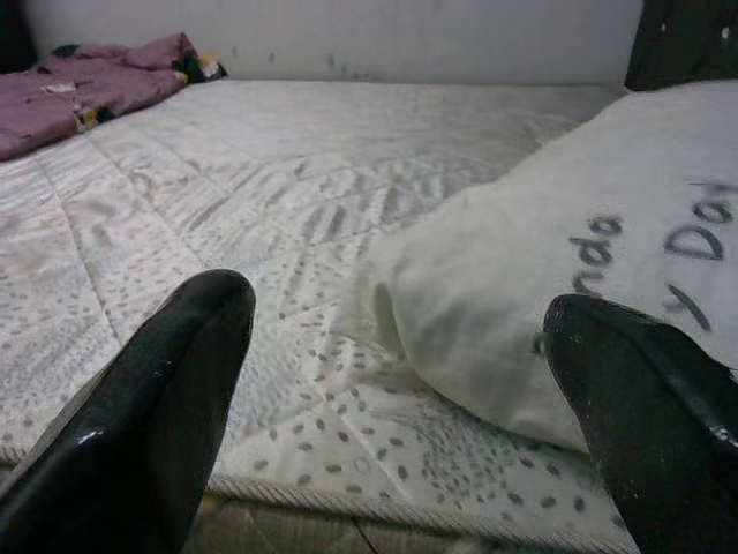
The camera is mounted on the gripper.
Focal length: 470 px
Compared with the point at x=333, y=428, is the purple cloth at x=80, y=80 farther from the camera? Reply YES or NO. YES.
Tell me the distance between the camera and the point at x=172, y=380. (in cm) The camera is 6.4 centimetres from the point at x=172, y=380.
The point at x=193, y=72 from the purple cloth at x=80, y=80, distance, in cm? ~29.6 centimetres
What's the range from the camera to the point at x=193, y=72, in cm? Its depth is about 139.2 centimetres.
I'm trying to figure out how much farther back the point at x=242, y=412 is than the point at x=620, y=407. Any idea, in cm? That's about 23.3 centimetres.
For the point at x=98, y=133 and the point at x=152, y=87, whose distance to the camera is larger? the point at x=152, y=87
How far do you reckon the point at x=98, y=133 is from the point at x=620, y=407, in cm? Approximately 108.1 centimetres.
